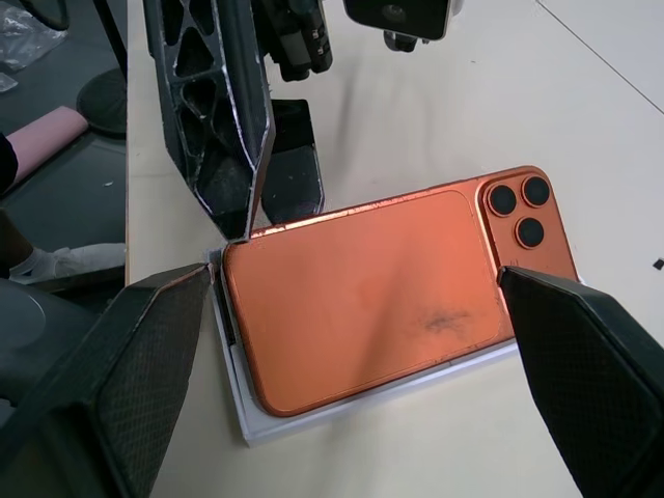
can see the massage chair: No.
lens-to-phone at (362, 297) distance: 15.8 cm.
